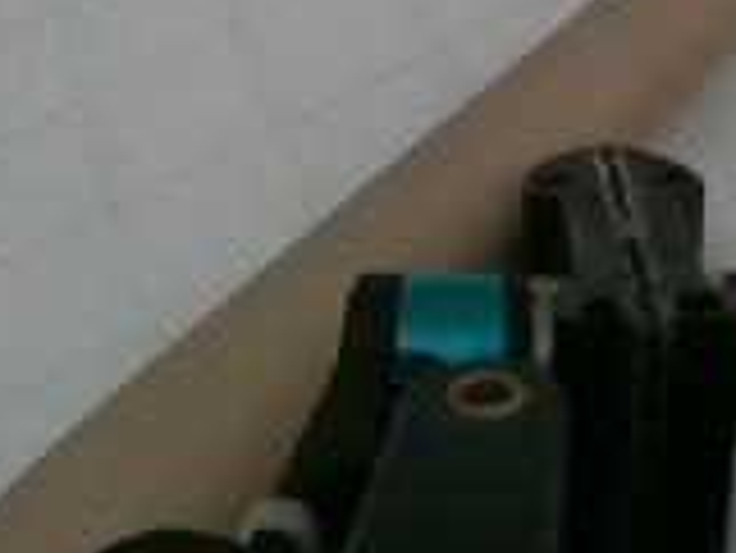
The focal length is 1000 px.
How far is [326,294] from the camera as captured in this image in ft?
0.318

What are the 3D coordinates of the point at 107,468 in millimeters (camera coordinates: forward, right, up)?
(95, -23, -17)

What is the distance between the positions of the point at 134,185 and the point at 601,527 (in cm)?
8.4

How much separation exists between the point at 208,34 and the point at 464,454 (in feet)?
0.322

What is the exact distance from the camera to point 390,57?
0.133 m

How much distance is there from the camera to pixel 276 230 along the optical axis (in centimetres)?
12.7

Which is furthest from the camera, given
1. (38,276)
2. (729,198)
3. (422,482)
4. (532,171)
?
(38,276)

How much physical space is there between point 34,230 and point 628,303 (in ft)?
0.299

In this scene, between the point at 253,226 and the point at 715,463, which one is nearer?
the point at 715,463

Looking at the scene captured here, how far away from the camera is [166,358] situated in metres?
0.101

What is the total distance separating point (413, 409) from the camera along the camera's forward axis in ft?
0.218

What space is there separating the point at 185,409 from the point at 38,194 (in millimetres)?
58

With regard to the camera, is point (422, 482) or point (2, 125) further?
point (2, 125)

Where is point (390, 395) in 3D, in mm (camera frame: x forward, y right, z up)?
(77, 2, -9)

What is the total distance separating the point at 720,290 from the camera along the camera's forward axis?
72 millimetres

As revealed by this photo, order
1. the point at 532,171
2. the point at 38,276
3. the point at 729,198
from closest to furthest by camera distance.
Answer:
the point at 532,171
the point at 729,198
the point at 38,276

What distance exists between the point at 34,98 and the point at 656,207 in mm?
100

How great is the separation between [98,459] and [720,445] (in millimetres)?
55

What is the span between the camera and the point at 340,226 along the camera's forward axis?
0.099 metres

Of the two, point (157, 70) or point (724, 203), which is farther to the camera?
point (157, 70)

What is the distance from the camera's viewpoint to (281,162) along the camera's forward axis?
0.429 ft

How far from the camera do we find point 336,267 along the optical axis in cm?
9.7

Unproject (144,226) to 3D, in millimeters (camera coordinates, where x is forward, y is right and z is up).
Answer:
(133, -28, 7)
